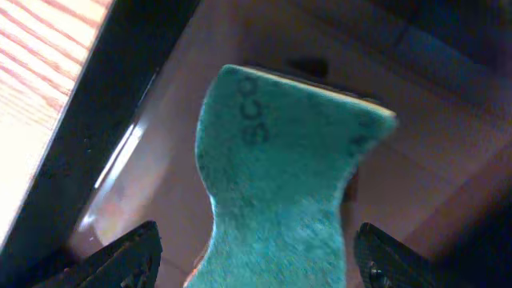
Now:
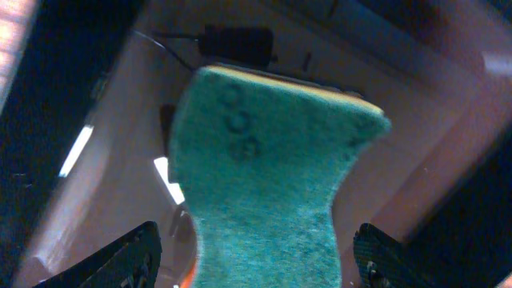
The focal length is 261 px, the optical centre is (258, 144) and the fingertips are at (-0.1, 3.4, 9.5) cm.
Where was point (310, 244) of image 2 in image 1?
[314, 240]
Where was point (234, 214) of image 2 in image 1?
[243, 195]
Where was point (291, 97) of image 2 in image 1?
[298, 91]
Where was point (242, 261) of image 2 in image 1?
[246, 242]
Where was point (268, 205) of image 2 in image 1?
[274, 191]
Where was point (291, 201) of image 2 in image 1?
[296, 191]
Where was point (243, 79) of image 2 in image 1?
[257, 73]
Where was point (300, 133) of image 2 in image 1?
[306, 125]
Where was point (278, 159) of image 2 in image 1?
[285, 148]
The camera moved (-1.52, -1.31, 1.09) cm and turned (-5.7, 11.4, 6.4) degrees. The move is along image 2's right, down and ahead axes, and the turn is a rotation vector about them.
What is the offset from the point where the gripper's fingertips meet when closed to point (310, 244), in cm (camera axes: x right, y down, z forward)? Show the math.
Same point in image 1: (314, 240)
Lens distortion: small
Corrected for the turn = (314, 240) rotated by (5.7, -11.4, -6.4) degrees = (269, 206)
Parallax in x = 269 - 310 = -41 px
Pixels from centre = 269 - 258 = 11 px
Depth = (focal length * move right - pixels from centre * move ahead) / parallax = (261 * (-1.52) - 11 * 1.09) / (-41) = (-396.72 - 11.99) / (-41) = -408.71 / (-41) = 10.0 cm
Right of the camera = (x - centre x) * depth / focal length = (310 - 258) * 10.0 / 261 = 2.0 cm
Down from the camera = (y - centre y) * depth / focal length = (244 - 144) * 10.0 / 261 = 3.8 cm
Offset = (right, down, depth) - fingertips = (2.0, 3.8, 10.0) - (-0.1, 3.4, 9.5) = (2.1, 0.4, 0.5) cm
Would the fingertips close on that exact spot? maybe
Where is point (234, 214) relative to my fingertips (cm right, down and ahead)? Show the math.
Same point in image 1: (243, 195)
Lens distortion: small
Corrected for the turn = (243, 195) rotated by (5.7, -11.4, -6.4) degrees = (195, 174)
Parallax in y = 174 - 214 = -40 px
Pixels from centre = 174 - 144 = 30 px
Depth = (focal length * move down - pixels from centre * move ahead) / parallax = (261 * (-1.31) - 30 * 1.09) / (-40) = (-341.91 - 32.7) / (-40) = -374.61 / (-40) = 9.4 cm
Right of the camera = (x - centre x) * depth / focal length = (234 - 258) * 9.4 / 261 = -0.9 cm
Down from the camera = (y - centre y) * depth / focal length = (214 - 144) * 9.4 / 261 = 2.5 cm
Offset = (right, down, depth) - fingertips = (-0.9, 2.5, 9.4) - (-0.1, 3.4, 9.5) = (-0.8, -0.9, -0.1) cm
Would the fingertips close on that exact spot? yes
